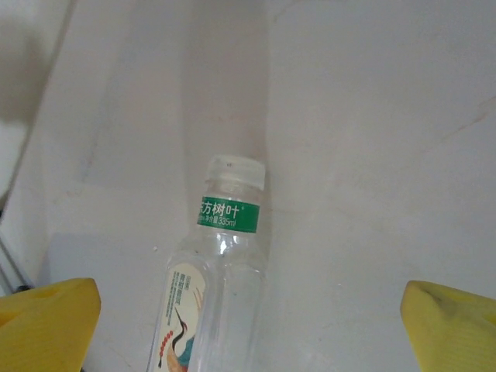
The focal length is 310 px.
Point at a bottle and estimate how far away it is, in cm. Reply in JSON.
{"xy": [215, 270], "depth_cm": 18.1}
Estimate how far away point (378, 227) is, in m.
0.182
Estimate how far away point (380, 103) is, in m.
0.192
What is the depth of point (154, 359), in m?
0.186
